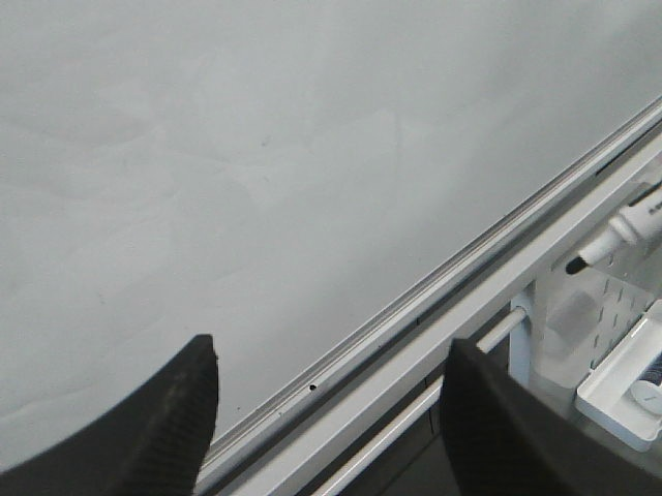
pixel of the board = <259, 156>
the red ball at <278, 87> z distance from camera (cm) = Not in view
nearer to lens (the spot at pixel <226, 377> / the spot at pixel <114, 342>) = spot at pixel <114, 342>
